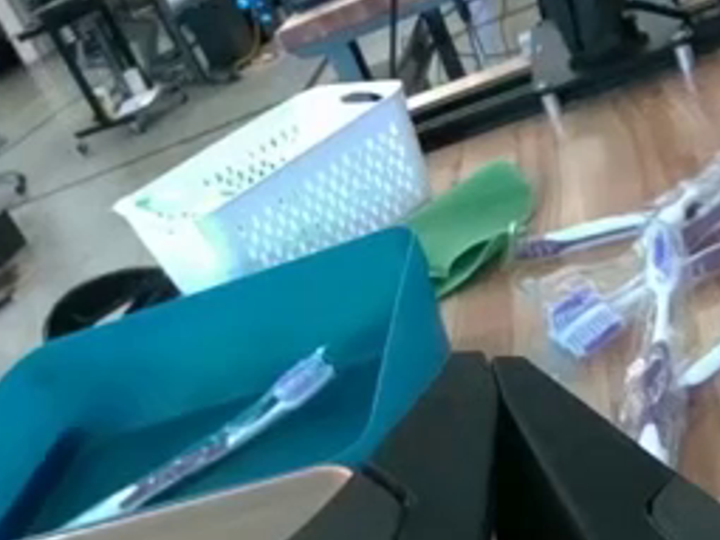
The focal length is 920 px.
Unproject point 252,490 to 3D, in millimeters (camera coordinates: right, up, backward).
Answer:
(-37, -77, -324)

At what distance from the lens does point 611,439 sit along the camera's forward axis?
3.16 inches

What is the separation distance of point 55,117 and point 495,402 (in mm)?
5818

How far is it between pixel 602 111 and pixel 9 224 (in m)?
4.717

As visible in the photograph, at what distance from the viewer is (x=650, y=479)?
72mm

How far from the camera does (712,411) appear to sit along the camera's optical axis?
35.5cm

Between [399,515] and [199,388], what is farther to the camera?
[199,388]

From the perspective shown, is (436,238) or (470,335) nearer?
(470,335)

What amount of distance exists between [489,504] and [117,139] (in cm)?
565.5

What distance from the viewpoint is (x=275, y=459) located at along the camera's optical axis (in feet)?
1.521

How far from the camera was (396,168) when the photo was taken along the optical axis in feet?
2.154

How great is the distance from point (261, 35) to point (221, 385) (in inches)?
196.40

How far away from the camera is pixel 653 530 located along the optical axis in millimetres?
64

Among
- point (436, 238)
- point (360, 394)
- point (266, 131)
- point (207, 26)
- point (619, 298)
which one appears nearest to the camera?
point (619, 298)

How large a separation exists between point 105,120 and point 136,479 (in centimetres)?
518.4

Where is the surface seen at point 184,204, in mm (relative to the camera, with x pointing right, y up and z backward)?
(-131, 49, -697)

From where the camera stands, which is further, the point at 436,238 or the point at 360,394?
the point at 436,238

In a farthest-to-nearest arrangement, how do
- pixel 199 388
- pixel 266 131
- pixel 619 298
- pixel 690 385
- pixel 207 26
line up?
pixel 207 26
pixel 266 131
pixel 199 388
pixel 619 298
pixel 690 385

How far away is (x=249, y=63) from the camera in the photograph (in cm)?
534.3

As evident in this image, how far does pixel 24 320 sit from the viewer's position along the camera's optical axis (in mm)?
4039

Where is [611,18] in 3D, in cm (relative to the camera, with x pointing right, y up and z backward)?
(10.1, 10.1, -35.9)

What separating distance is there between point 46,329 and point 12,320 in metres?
3.666

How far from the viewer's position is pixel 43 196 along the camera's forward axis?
5.320m
